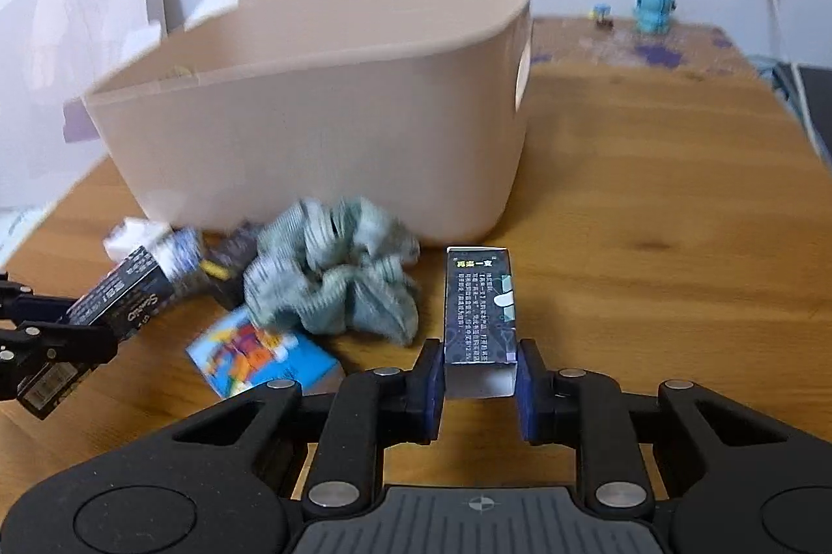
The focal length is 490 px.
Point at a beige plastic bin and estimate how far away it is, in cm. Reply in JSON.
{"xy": [385, 90], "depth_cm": 19.6}
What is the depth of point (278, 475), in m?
0.071
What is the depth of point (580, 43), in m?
0.524
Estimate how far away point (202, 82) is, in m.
0.199
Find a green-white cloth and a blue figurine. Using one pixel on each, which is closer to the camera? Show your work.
Green-white cloth: pixel (327, 272), depth ≈ 21.0 cm
Blue figurine: pixel (656, 2), depth ≈ 52.2 cm
Comparison: 21.0 < 52.2
Closer to the camera: green-white cloth
